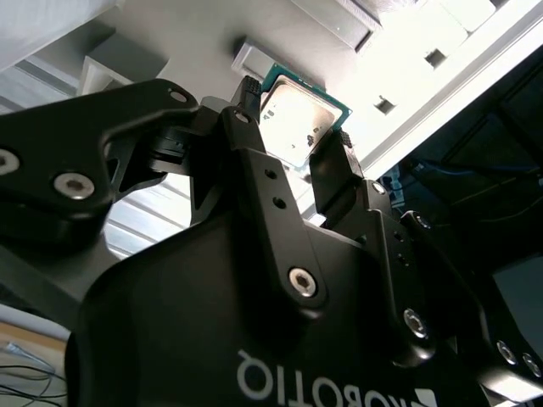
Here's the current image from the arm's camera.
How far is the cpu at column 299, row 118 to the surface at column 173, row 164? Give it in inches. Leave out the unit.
2.4

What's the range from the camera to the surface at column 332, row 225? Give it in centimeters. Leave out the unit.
13.2

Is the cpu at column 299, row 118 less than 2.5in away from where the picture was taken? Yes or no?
no

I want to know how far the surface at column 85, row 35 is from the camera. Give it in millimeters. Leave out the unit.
198

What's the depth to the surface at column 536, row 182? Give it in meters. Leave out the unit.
1.216

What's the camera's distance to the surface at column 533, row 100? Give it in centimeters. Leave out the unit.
102.9

